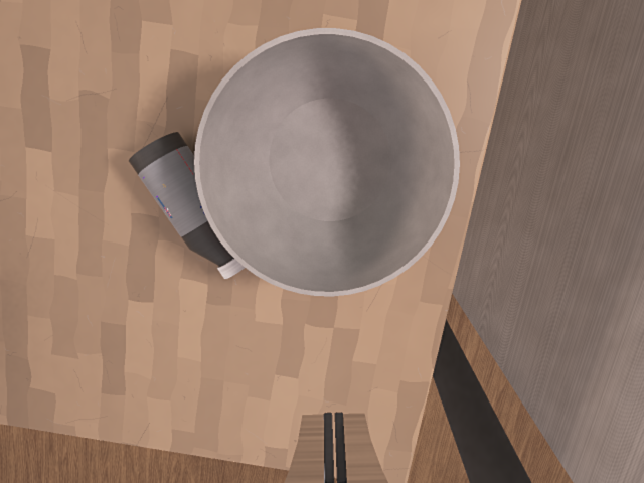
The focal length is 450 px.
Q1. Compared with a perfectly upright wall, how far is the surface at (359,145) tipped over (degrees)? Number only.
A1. 90

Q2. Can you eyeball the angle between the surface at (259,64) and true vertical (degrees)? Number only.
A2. 6

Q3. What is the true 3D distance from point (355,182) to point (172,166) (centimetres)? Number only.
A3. 17.2

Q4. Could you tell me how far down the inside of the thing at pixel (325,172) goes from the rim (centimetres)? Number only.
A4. 10.1

